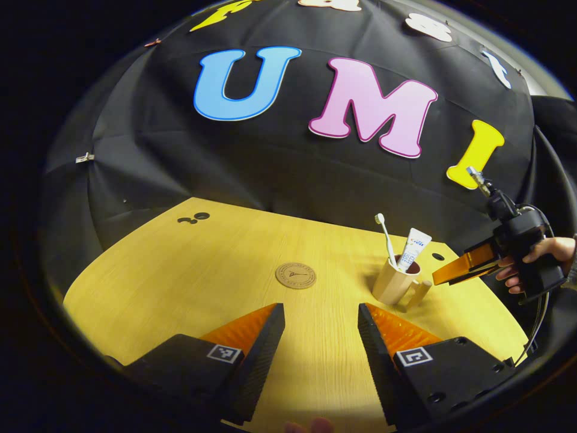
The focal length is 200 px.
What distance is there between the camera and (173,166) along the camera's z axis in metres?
0.605

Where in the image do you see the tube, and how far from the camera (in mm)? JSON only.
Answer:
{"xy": [413, 248], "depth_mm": 332}

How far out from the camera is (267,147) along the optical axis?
0.550 meters

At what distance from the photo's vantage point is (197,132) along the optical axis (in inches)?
21.25

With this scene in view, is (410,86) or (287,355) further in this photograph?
(410,86)

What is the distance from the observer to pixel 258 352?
0.081m

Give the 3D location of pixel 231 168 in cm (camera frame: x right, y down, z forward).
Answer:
(-19.5, -17.9, 61.1)

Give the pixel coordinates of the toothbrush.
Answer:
[386,237]

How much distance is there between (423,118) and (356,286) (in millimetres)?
586

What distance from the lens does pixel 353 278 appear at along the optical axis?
408 millimetres

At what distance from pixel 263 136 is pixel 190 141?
268 millimetres

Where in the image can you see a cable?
[538, 318]

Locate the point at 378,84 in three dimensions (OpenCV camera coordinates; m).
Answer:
(0.231, -0.442, 0.386)

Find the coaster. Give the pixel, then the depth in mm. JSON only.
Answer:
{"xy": [296, 275], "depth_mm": 399}

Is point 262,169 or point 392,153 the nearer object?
point 392,153

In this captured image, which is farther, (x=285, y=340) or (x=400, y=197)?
(x=400, y=197)

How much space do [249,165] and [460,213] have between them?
31.78 inches

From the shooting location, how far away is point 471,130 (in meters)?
0.363

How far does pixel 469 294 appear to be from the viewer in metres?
0.325

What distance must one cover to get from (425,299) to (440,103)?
2.193 ft

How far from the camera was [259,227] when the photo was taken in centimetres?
58.5

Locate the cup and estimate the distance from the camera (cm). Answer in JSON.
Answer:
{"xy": [392, 282], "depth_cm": 31.2}

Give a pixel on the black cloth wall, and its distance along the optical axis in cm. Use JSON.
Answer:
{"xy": [314, 168], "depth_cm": 56.9}
